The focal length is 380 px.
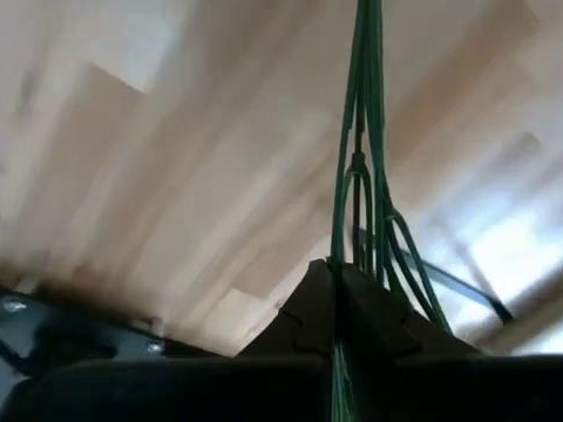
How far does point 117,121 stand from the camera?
23.6cm

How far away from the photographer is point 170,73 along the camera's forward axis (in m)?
0.221

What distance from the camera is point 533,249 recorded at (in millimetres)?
331

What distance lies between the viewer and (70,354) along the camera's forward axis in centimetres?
29.0

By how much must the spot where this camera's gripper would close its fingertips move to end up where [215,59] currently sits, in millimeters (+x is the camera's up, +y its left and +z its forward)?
(105, 54, 109)

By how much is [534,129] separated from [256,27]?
0.203 meters

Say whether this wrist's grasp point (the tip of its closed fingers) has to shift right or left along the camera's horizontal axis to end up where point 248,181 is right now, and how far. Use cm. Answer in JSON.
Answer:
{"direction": "left", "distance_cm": 4.0}

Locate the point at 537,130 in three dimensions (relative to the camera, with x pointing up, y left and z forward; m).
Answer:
(0.057, -0.182, 0.258)

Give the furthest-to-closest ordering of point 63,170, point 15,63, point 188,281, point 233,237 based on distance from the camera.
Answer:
1. point 188,281
2. point 233,237
3. point 63,170
4. point 15,63

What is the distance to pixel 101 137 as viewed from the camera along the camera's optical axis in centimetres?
24.1

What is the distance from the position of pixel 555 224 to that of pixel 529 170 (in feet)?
0.243

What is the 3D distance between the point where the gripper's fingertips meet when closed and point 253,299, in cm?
24.4

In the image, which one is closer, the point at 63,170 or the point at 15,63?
the point at 15,63

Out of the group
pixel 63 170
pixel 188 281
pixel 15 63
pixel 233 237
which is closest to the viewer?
pixel 15 63

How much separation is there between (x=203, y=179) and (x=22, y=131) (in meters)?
0.109

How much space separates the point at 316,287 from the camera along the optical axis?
0.086 metres

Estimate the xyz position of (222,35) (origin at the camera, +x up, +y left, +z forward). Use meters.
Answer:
(0.096, 0.032, 0.211)

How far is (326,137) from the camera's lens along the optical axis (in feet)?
0.825

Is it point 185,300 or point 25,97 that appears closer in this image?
point 25,97

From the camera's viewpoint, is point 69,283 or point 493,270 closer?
point 69,283

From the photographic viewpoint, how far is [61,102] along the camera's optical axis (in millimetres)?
227

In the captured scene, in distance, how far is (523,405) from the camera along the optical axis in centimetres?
3.5

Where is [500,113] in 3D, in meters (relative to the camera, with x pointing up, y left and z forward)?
(0.067, -0.148, 0.248)

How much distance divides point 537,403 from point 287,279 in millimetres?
299

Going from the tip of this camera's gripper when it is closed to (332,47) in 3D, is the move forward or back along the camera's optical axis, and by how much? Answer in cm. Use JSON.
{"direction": "forward", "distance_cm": 10.9}

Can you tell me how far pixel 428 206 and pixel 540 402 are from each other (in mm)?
274

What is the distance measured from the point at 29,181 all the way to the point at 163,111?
104mm
